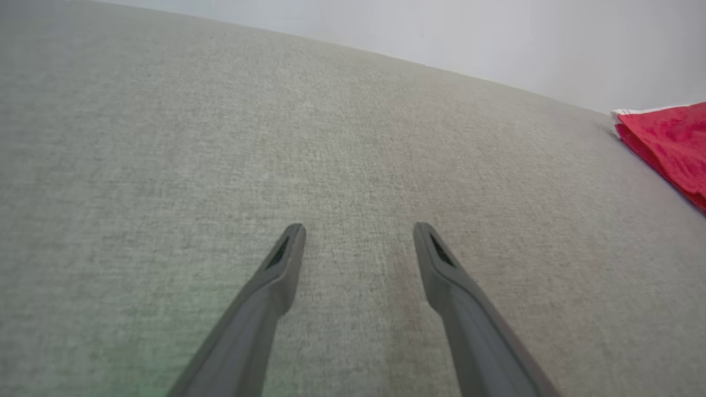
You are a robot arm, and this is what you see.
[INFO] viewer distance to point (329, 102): 170 mm.
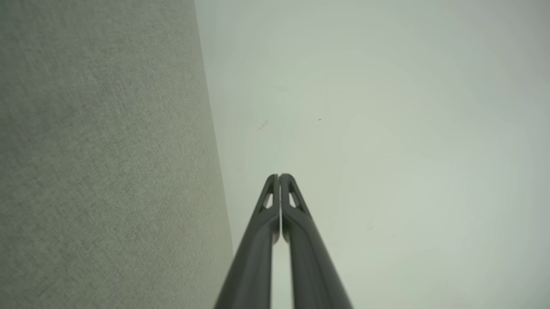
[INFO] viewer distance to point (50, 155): 101 mm.
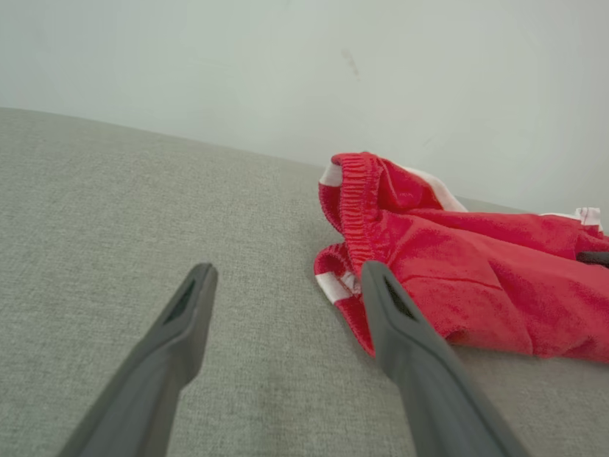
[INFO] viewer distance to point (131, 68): 479 mm.
